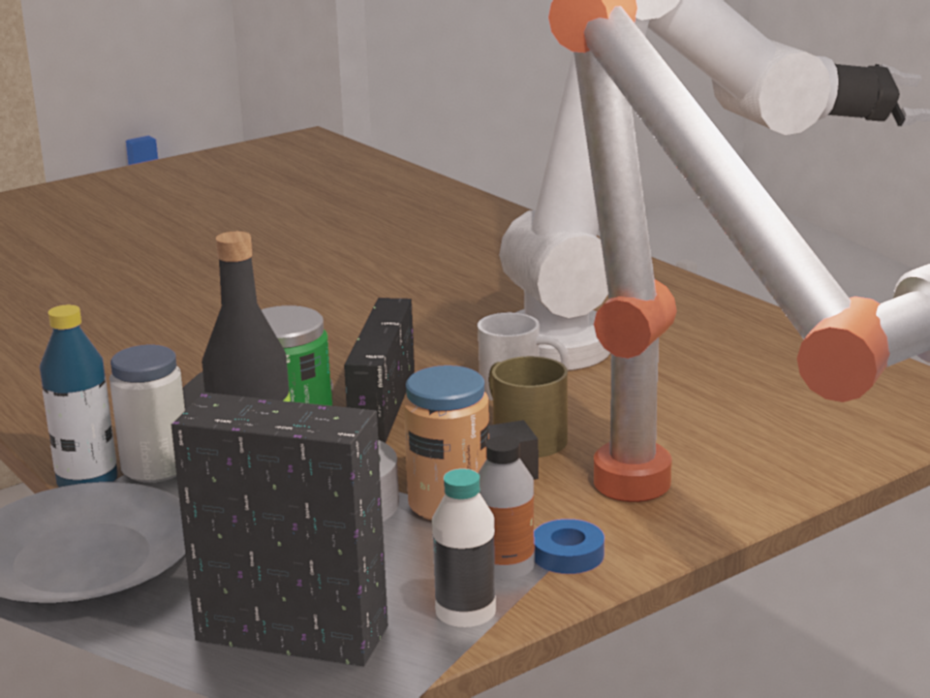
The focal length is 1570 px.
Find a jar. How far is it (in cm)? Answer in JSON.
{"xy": [443, 430], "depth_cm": 145.7}
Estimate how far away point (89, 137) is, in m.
4.262
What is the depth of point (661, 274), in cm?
209.3
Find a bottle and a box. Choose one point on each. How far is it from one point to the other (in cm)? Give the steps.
Bottle: pixel (509, 506), depth ≈ 137.6 cm
Box: pixel (283, 525), depth ≈ 125.5 cm
Offset in the image plane ≈ 18.4 cm
Depth offset = 137.6 − 125.5 = 12.1 cm
Total distance = √(offset in the image plane² + depth offset²) = √(18.4² + 12.1²) = 22.0 cm
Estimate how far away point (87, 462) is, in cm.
156.6
